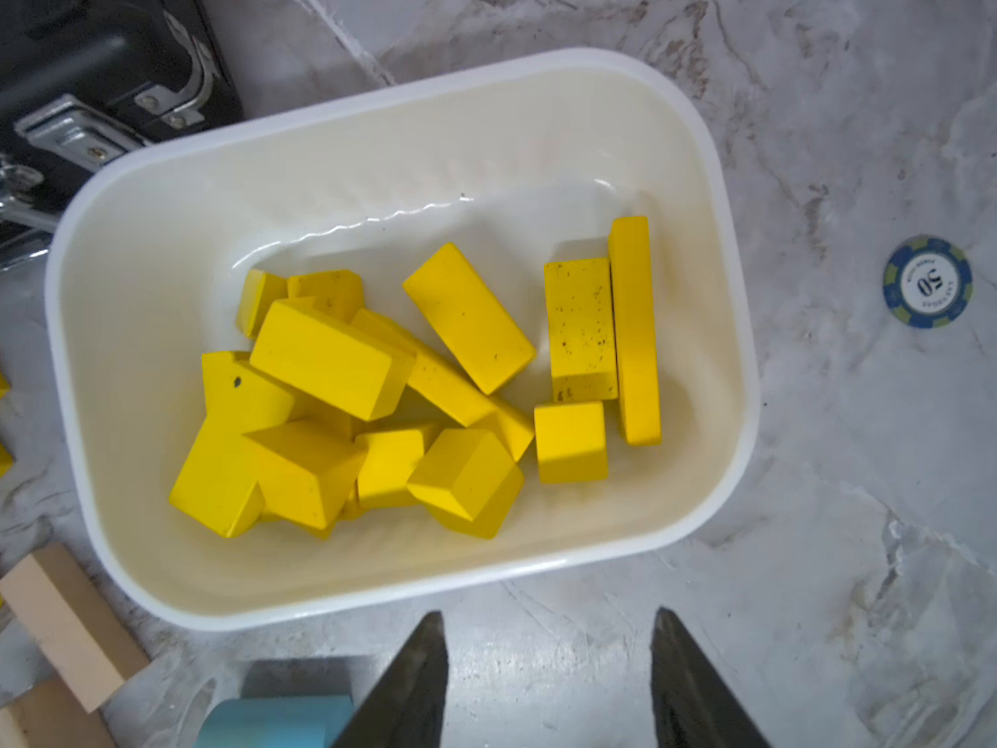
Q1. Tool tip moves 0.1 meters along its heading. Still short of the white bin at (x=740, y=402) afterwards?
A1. No

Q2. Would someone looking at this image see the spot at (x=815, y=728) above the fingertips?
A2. No

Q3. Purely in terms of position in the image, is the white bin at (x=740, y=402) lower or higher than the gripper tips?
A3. Higher

